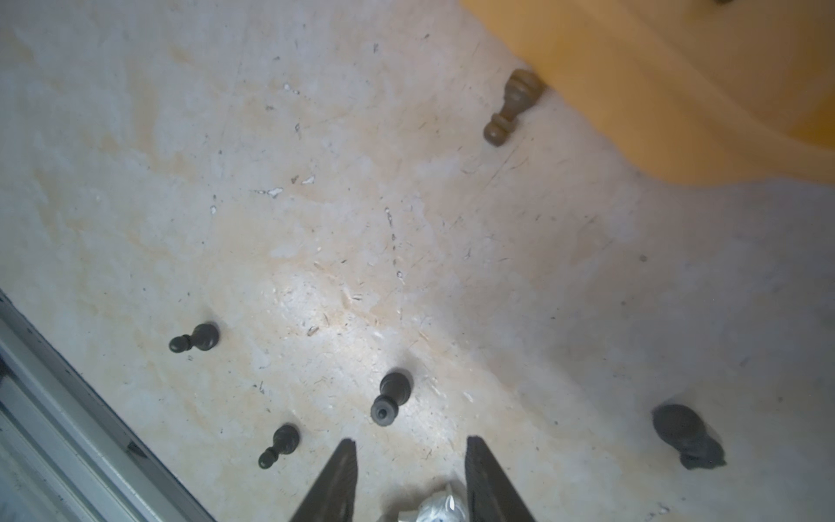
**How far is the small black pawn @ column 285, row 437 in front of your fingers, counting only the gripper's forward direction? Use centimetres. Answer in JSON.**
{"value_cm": 5.1}

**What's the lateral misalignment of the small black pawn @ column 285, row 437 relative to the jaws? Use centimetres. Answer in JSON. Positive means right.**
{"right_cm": -7.6}

